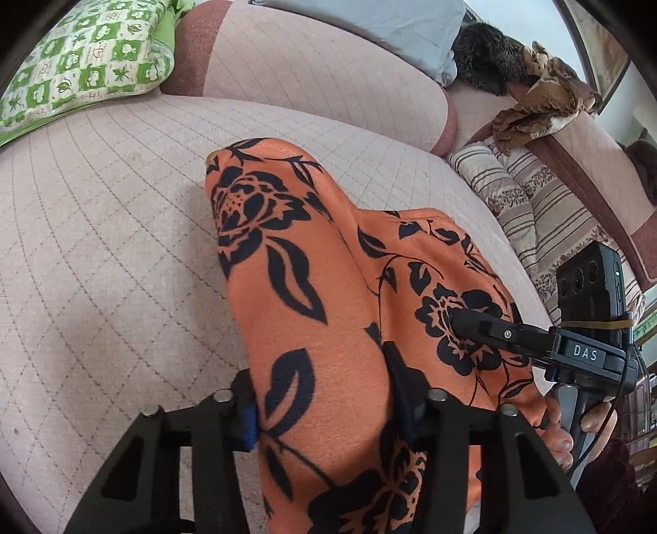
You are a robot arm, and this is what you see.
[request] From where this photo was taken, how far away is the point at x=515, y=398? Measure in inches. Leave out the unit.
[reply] 5.5
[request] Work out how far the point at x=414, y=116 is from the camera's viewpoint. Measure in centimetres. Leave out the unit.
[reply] 52.2
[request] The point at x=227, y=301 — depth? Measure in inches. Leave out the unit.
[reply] 6.2
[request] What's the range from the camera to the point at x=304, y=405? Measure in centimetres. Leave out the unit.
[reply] 7.3
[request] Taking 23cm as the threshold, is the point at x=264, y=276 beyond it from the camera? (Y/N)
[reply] N.
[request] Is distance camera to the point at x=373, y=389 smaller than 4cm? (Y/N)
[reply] N.
